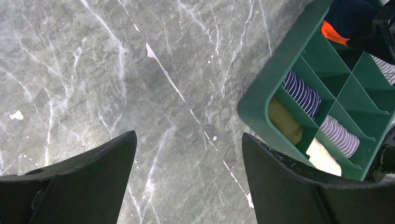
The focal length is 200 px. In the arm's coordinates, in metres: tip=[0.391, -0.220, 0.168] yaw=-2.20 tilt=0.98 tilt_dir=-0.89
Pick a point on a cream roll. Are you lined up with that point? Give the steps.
Cream roll: pixel (321, 157)
Spot straight below the gripper: (155, 129)
Offset right in the image ≈ 0.268 m
Offset up in the image ≈ -0.046 m
Image right, in the arm's axes = (cos(yaw), sin(yaw)) = (cos(-2.20), sin(-2.20)) = (-0.589, -0.808)
Image up, in the arm's axes = (-sin(yaw), cos(yaw)) = (0.808, -0.589)
Move = offset right × image right + offset up × image up = 0.268 × (-0.589, -0.808) + (-0.046) × (0.808, -0.589) = (-0.195, -0.189) m
Goal = tip + move = (0.391, -0.220) + (-0.195, -0.189) = (0.196, -0.409) m
Distance to move = √((-0.195)² + (-0.189)²) = 0.272 m
Lined up (within 0.02 m)? 0.272 ≥ 0.02, so no
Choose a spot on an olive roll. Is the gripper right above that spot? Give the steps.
Olive roll: pixel (283, 121)
Spot straight below the gripper: (155, 129)
Offset right in the image ≈ 0.191 m
Offset up in the image ≈ 0.013 m
Image right, in the arm's axes = (cos(yaw), sin(yaw)) = (cos(-2.20), sin(-2.20)) = (-0.589, -0.808)
Image up, in the arm's axes = (-sin(yaw), cos(yaw)) = (0.808, -0.589)
Move = offset right × image right + offset up × image up = 0.191 × (-0.589, -0.808) + 0.013 × (0.808, -0.589) = (-0.102, -0.162) m
Goal = tip + move = (0.391, -0.220) + (-0.102, -0.162) = (0.289, -0.382) m
Distance to move = √((-0.102)² + (-0.162)²) = 0.191 m
Lined up (within 0.02 m)? 0.191 ≥ 0.02, so no
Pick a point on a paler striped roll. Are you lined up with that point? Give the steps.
Paler striped roll: pixel (343, 136)
Spot straight below the gripper: (155, 129)
Offset right in the image ≈ 0.315 m
Offset up in the image ≈ -0.012 m
Image right, in the arm's axes = (cos(yaw), sin(yaw)) = (cos(-2.20), sin(-2.20)) = (-0.589, -0.808)
Image up, in the arm's axes = (-sin(yaw), cos(yaw)) = (0.808, -0.589)
Move = offset right × image right + offset up × image up = 0.315 × (-0.589, -0.808) + (-0.012) × (0.808, -0.589) = (-0.195, -0.247) m
Goal = tip + move = (0.391, -0.220) + (-0.195, -0.247) = (0.196, -0.467) m
Distance to move = √((-0.195)² + (-0.247)²) = 0.315 m
Lined up (within 0.02 m)? 0.315 ≥ 0.02, so no
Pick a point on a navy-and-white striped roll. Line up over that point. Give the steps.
Navy-and-white striped roll: pixel (301, 93)
Spot straight below the gripper: (155, 129)
Offset right in the image ≈ 0.221 m
Offset up in the image ≈ 0.058 m
Image right, in the arm's axes = (cos(yaw), sin(yaw)) = (cos(-2.20), sin(-2.20)) = (-0.589, -0.808)
Image up, in the arm's axes = (-sin(yaw), cos(yaw)) = (0.808, -0.589)
Move = offset right × image right + offset up × image up = 0.221 × (-0.589, -0.808) + 0.058 × (0.808, -0.589) = (-0.083, -0.213) m
Goal = tip + move = (0.391, -0.220) + (-0.083, -0.213) = (0.308, -0.433) m
Distance to move = √((-0.083)² + (-0.213)²) = 0.229 m
Lined up before moving (within 0.02 m)? 0.229 ≥ 0.02, so no
